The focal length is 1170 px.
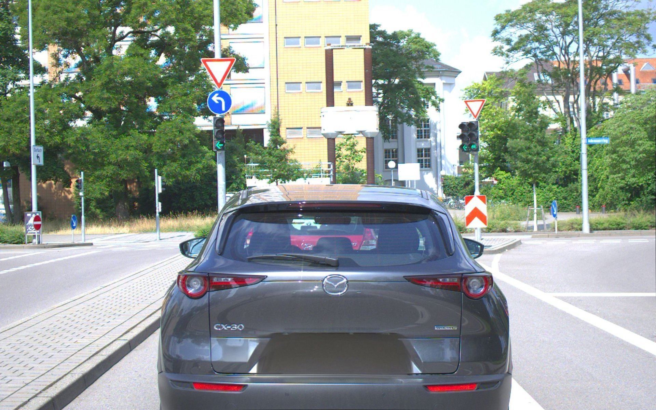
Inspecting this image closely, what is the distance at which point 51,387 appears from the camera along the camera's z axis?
27.0 feet

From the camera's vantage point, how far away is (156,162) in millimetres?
66368

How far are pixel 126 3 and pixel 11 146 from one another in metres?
14.7

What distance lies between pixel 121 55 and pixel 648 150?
29.6m

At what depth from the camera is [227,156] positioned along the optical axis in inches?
2930

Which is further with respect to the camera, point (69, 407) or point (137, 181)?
point (137, 181)

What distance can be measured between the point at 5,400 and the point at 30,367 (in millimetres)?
1389

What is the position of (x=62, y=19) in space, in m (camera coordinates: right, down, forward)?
(-14.32, -9.77, 63.55)

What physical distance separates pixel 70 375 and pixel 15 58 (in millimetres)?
59371

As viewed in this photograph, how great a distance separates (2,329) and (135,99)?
2133 inches

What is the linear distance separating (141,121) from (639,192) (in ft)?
96.3

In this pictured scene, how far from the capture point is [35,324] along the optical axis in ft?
39.7

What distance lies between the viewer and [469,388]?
535 cm

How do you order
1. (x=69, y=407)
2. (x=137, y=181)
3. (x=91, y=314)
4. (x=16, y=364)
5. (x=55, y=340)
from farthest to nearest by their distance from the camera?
(x=137, y=181), (x=91, y=314), (x=55, y=340), (x=16, y=364), (x=69, y=407)

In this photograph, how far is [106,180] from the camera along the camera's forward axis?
218 feet

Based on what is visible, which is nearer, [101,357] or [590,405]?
[590,405]

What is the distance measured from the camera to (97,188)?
216 feet

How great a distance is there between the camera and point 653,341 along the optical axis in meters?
11.8

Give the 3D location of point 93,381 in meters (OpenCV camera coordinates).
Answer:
(-1.73, 1.34, 8.73)

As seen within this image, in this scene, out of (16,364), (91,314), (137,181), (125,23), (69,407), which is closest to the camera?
(69,407)

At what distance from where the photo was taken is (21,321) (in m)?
13.5

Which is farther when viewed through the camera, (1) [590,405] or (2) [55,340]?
(2) [55,340]

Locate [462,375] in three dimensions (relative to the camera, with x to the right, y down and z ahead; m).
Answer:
(0.63, 0.80, 5.39)
